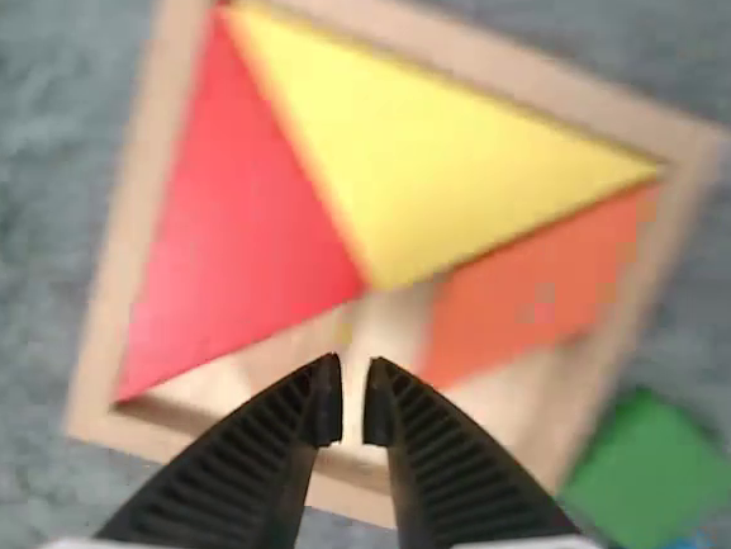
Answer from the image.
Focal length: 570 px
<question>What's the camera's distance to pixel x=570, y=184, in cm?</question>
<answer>12.7 centimetres</answer>
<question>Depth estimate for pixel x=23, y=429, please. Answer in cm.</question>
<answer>15.1 centimetres</answer>
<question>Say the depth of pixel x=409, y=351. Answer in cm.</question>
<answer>14.3 centimetres</answer>
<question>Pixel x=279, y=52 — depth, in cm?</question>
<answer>12.0 centimetres</answer>
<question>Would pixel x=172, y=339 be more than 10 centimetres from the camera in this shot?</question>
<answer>yes</answer>
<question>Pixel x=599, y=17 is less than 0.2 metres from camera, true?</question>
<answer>yes</answer>
